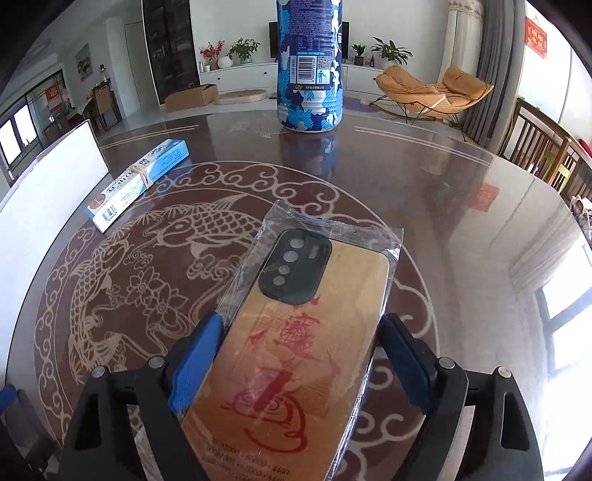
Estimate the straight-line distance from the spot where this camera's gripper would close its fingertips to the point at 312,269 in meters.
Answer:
0.029

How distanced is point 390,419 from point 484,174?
13.69 inches

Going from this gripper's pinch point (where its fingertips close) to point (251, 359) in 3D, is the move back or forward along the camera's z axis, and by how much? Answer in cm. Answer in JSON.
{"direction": "back", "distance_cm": 2.7}

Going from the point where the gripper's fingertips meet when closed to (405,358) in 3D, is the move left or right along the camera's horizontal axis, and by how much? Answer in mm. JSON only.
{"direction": "right", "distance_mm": 45}

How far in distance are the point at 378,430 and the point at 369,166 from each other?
0.240 m

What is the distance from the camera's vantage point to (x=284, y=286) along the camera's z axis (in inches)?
4.98

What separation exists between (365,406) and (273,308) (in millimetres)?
75

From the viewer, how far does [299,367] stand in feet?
0.327

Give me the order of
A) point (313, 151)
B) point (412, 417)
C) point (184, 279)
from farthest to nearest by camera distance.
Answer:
1. point (313, 151)
2. point (184, 279)
3. point (412, 417)

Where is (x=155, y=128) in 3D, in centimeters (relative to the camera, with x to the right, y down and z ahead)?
(-31.7, -28.2, 37.5)

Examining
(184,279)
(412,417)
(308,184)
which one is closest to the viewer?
(412,417)

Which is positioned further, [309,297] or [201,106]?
[201,106]

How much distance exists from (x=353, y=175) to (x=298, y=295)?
0.497 ft

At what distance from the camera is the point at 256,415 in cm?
8.5

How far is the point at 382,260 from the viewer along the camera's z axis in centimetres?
13.3

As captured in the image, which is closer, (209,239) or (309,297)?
(309,297)

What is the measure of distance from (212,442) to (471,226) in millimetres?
264

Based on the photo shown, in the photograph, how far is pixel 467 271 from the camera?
147 millimetres

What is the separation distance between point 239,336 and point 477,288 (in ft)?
0.570

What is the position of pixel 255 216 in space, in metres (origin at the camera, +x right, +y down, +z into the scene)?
(-0.035, -0.032, 0.184)

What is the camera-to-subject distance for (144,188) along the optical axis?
215mm

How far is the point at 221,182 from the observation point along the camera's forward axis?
0.711ft

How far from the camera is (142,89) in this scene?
8.056ft

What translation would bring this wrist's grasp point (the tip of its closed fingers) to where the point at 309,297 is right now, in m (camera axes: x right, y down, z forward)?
(0.005, -0.014, -0.008)

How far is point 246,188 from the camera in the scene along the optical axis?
0.207 metres

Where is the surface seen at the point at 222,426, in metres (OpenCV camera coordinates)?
(-0.036, 0.081, 0.082)

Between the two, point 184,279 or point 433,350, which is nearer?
point 433,350
